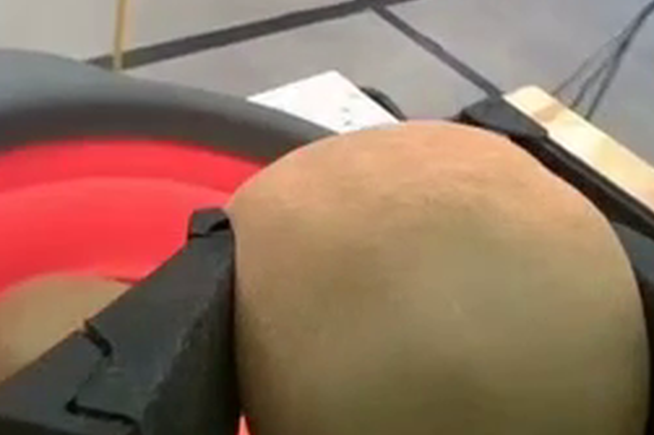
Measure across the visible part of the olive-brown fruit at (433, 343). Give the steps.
Actual size ≈ 4.0 cm
Edges: (235, 343), (647, 343)
Size in pixels = 647 - 235 = 412 px
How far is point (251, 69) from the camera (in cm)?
232.2
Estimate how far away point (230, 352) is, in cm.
9.1
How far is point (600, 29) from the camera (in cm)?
338.1
